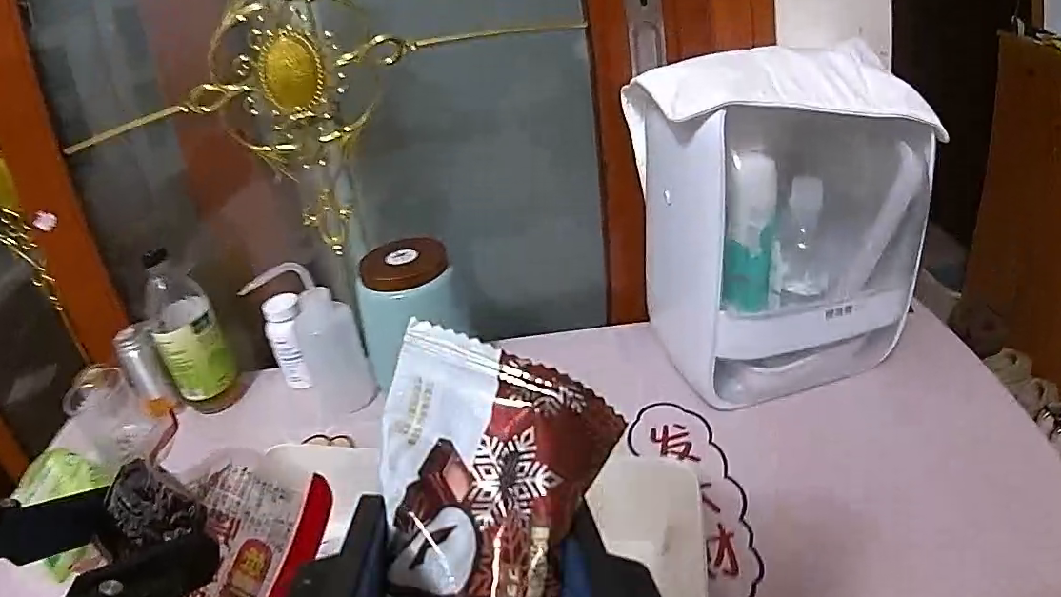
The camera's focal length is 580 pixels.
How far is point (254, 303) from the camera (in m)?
0.657
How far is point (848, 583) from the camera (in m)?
0.328
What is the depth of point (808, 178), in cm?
38.8
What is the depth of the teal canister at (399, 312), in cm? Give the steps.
Actual size ≈ 9.4 cm
Edge pixels: (362, 325), (457, 293)
Size in pixels = √((457 − 362)² + (325 − 293)²) = 100 px
Depth = focal length × actual size / size in pixels = 580 × 9.4 / 100 = 54.5 cm
